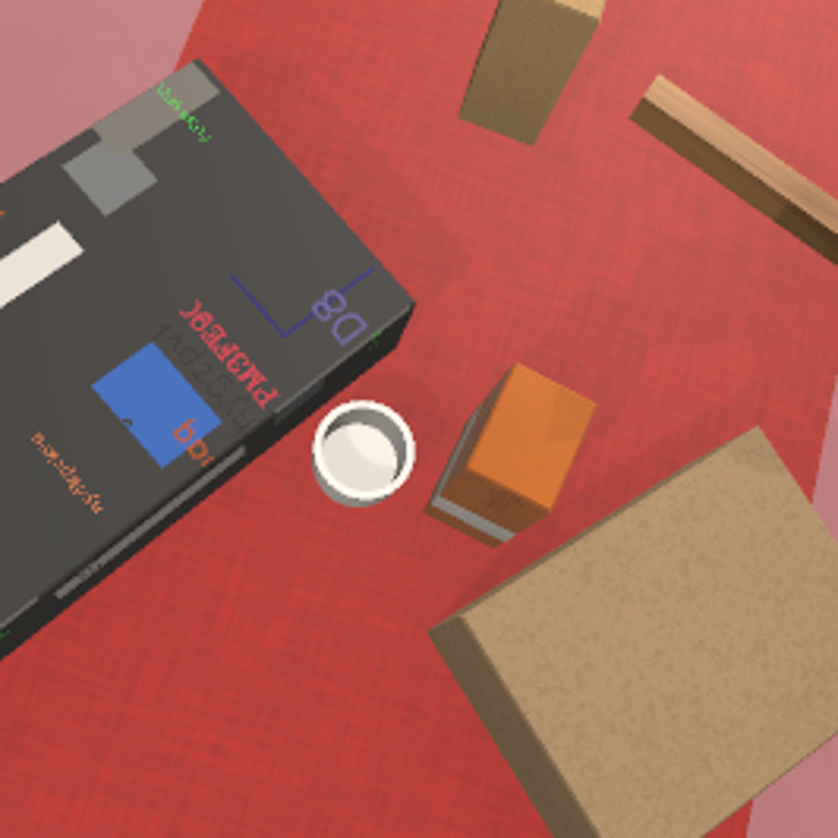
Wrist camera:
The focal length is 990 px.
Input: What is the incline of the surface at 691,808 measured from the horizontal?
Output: 0°
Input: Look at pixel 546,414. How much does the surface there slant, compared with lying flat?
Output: 0°
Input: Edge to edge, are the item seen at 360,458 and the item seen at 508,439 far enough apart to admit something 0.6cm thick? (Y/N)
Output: Y
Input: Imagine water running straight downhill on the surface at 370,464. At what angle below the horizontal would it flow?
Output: 0°
